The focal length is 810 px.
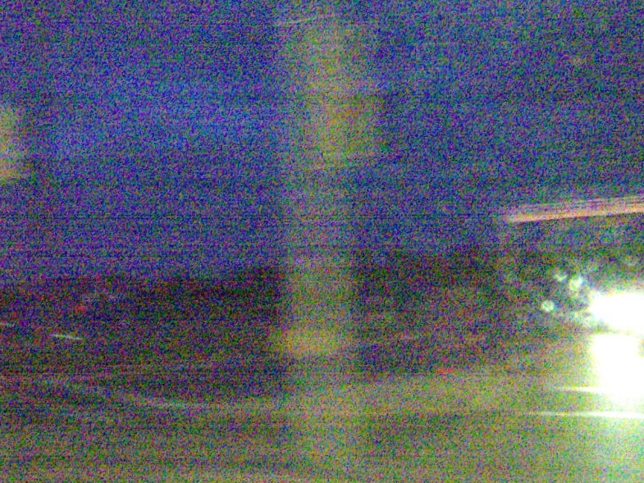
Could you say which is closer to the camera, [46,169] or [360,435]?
[360,435]

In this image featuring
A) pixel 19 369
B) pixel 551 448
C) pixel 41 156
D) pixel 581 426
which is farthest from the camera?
pixel 41 156

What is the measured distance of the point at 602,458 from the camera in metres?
6.92

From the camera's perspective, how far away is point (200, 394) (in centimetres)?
1162

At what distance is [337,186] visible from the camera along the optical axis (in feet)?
21.1

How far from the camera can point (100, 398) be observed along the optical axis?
37.5 feet

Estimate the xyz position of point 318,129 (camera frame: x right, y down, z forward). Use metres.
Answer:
(-0.04, -0.84, 6.42)

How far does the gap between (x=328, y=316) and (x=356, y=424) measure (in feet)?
9.00

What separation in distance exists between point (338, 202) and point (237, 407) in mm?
3575

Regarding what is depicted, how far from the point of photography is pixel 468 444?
24.6ft

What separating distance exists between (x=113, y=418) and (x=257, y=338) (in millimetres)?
13262

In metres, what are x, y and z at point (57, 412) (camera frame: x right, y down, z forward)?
(-3.39, 2.11, 9.94)

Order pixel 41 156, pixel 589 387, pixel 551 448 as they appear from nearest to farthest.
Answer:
pixel 551 448
pixel 589 387
pixel 41 156

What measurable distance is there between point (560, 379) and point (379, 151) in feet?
26.0

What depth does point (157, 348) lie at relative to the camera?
18986 mm

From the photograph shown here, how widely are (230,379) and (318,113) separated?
8.35 meters

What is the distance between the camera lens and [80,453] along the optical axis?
281 inches

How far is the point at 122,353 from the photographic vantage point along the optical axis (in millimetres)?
17912

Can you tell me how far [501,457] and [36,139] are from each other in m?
14.4

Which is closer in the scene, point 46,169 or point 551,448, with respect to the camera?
point 551,448

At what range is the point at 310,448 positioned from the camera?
7.28m

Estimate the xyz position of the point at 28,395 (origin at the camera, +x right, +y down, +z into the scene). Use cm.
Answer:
(-458, 230, 1202)

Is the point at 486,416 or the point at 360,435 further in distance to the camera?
the point at 486,416
